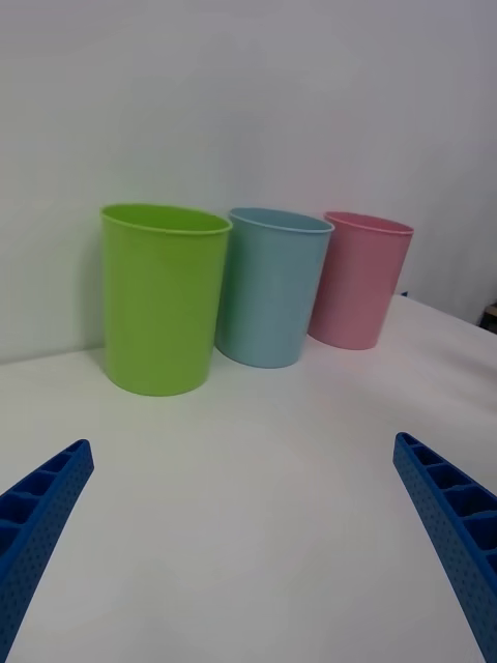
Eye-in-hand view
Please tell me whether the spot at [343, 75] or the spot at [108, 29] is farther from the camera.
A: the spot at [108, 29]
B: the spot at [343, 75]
B
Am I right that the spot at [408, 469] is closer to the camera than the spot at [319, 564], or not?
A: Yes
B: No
A
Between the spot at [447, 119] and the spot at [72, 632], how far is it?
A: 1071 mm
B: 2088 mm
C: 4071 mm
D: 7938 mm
A
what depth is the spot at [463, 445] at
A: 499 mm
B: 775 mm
A
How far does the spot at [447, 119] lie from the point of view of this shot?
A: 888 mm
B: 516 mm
A
